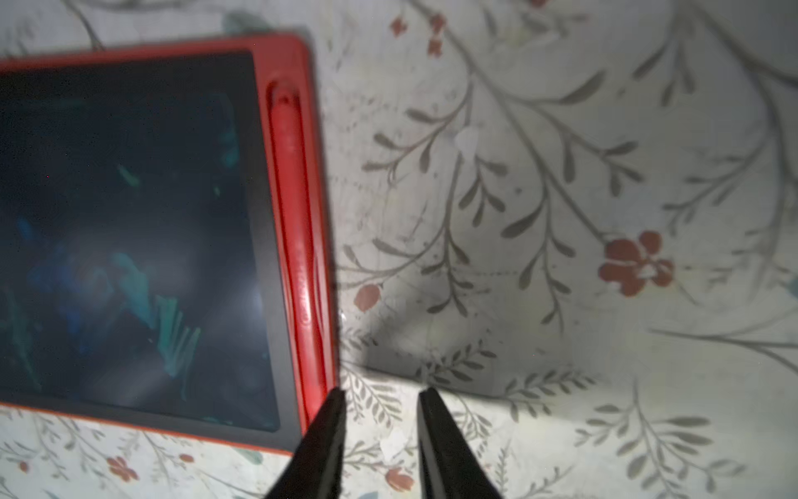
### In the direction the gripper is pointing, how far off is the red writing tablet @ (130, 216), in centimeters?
3 cm from the fingertips.

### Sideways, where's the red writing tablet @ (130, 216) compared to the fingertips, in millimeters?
Something like 91 mm left.

